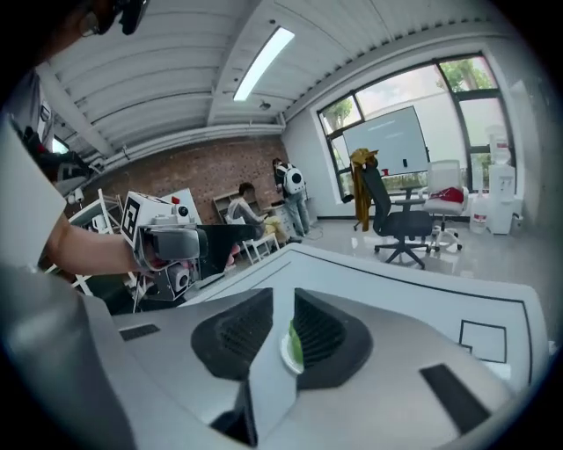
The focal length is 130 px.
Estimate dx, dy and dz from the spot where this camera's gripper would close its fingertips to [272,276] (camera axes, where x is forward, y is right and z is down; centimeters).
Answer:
(30.0, -2.5, 11.1)

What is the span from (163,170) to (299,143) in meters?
3.055

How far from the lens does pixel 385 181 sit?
221.0cm

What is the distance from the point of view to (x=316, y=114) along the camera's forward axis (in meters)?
2.500

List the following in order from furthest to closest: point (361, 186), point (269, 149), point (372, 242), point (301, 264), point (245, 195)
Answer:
point (269, 149) → point (245, 195) → point (372, 242) → point (361, 186) → point (301, 264)

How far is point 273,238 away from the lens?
2120mm

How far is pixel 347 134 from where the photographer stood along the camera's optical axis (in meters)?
1.840

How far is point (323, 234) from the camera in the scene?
8.328ft

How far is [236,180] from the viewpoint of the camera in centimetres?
273.7

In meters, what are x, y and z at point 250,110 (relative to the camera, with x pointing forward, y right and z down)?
(2.285, -0.689, -2.463)

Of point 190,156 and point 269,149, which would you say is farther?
point 269,149

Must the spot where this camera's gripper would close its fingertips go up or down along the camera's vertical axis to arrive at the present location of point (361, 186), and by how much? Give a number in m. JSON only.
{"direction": "up", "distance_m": 0.449}

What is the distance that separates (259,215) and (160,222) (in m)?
2.735

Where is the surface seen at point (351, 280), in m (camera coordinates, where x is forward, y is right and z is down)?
(0.284, 0.166, 0.134)

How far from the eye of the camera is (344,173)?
280.7 centimetres

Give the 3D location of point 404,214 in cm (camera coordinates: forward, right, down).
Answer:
(90.8, 105.1, -9.4)

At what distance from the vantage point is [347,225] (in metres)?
2.564

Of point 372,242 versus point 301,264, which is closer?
point 301,264

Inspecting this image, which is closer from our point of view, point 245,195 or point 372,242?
point 372,242

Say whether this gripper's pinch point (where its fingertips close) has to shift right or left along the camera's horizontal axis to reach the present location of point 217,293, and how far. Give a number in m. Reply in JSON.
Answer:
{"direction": "left", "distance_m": 0.214}

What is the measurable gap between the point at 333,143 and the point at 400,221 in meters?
2.465

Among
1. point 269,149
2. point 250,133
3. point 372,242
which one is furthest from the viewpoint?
point 269,149

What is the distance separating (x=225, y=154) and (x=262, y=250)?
2183 mm

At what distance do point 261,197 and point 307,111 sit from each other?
230.0 centimetres

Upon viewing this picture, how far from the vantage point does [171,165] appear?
6.454 feet

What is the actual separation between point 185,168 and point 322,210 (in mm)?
3228

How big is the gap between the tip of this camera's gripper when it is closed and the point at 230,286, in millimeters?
395
